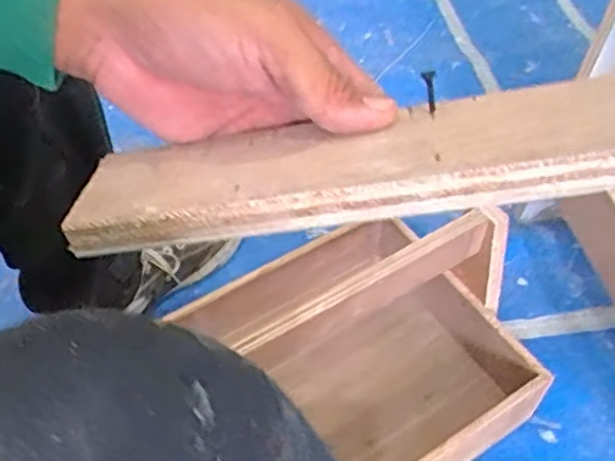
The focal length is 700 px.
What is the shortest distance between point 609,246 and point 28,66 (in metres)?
0.58

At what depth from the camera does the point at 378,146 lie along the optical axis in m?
0.30

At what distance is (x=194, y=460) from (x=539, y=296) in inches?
28.79

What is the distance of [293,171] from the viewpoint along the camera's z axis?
0.30 metres

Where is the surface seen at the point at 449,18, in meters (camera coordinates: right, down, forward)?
(0.228, -0.340, 1.132)

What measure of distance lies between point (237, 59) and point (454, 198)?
0.347ft

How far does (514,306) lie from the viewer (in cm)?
85.2

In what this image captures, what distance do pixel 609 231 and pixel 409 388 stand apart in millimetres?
259

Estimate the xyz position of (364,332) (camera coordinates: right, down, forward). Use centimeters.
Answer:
(6.5, 11.7, 80.6)

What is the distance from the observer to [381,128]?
1.023ft

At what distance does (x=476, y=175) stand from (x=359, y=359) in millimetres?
547

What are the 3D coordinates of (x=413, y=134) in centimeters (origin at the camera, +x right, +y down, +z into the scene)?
(4.6, -4.2, 30.6)

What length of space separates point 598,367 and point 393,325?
22.5cm

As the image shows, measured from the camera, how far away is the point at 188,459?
0.609ft

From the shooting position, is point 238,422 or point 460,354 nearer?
point 238,422

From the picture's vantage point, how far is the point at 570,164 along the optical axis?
266mm

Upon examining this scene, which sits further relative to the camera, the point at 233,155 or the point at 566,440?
the point at 566,440

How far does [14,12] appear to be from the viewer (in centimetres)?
29.8

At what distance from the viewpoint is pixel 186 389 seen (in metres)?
0.20

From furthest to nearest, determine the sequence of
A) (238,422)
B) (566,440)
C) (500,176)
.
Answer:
(566,440)
(500,176)
(238,422)

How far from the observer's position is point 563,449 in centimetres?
72.6

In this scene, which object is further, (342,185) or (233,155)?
(233,155)

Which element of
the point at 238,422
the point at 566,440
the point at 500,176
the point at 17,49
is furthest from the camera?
the point at 566,440
